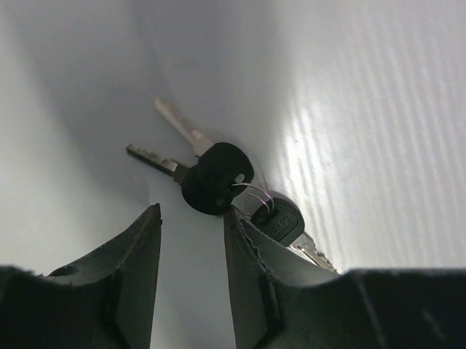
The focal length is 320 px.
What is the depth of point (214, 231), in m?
0.16
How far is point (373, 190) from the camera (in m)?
0.14
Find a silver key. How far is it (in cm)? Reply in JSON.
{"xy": [202, 143], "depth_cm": 14.3}
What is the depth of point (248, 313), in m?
0.08
